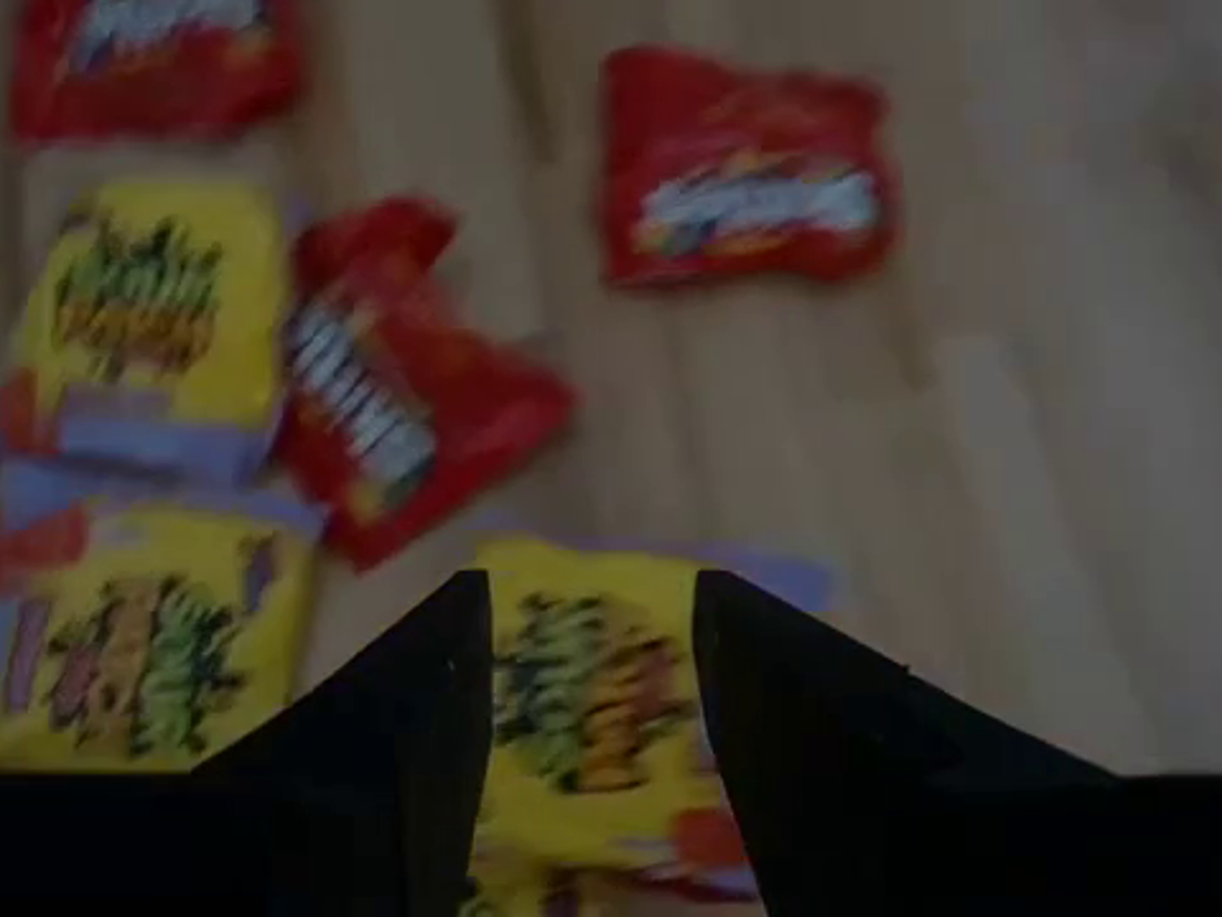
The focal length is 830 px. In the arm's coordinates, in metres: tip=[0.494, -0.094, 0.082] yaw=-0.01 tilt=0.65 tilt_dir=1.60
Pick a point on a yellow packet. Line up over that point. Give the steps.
Yellow packet: at (589, 689)
Going straight down, the gripper lands at: (584, 642)
Error right in the image ≈ 0.001 m
Error up in the image ≈ -0.009 m
Image right, in the arm's axes = (cos(yaw), sin(yaw)) = (cos(-0.01), sin(-0.01)) = (1.000, -0.010)
Image up, in the arm's axes = (-sin(yaw), cos(yaw)) = (0.010, 1.000)
Move = error right × image right + error up × image up = 0.001 × (1.000, -0.010) + (-0.009) × (0.010, 1.000) = (0.001, -0.009) m
New position = tip + move = (0.494, -0.094) + (0.001, -0.009) = (0.495, -0.103) m
Distance to move = √(0.001² + (-0.009)²) = 0.009 m
Lined up already (within 0.02 m)? 0.009 < 0.02, so yes
